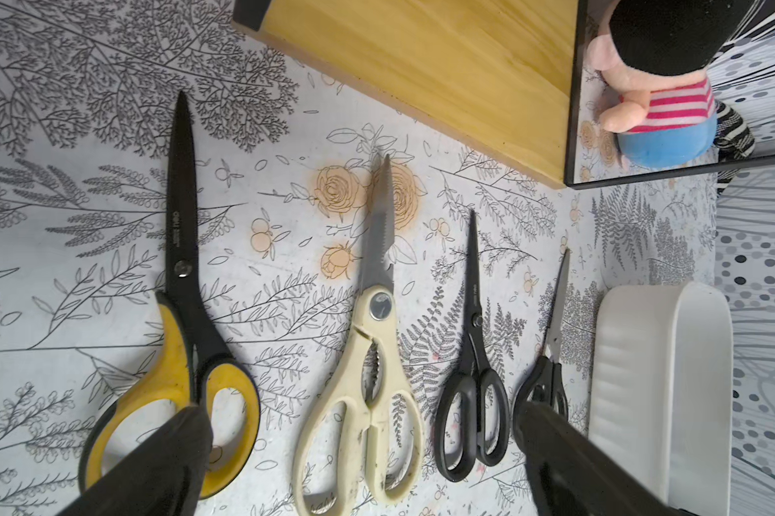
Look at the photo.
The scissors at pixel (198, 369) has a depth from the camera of 6 inches.
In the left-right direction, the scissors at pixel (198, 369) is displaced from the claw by 3 inches left.
